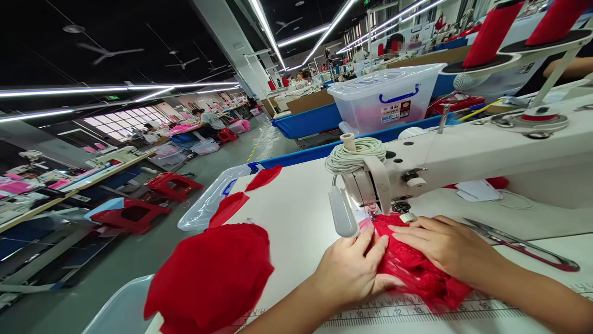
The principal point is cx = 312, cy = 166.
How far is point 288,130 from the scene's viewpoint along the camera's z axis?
5.216 ft

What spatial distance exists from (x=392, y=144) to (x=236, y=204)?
1.698 ft

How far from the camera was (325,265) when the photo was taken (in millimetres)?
229

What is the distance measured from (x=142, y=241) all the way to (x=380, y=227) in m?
3.02

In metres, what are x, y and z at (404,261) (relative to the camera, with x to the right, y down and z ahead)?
(0.138, 0.191, 0.222)

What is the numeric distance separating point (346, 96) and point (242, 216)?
74.9cm

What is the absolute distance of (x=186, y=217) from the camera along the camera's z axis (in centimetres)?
71.1

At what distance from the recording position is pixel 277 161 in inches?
28.76

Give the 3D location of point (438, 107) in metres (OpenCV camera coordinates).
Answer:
(1.362, -0.842, 1.605)

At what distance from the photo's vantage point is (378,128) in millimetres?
798

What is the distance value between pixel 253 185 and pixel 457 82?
1852mm

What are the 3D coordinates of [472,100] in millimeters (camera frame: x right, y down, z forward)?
(1521, -826, 1406)

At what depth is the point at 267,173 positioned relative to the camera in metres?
0.60

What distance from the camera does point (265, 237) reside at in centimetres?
33.9

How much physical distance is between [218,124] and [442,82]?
5379mm

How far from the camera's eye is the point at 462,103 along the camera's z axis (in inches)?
54.96

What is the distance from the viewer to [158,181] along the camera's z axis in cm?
231.5
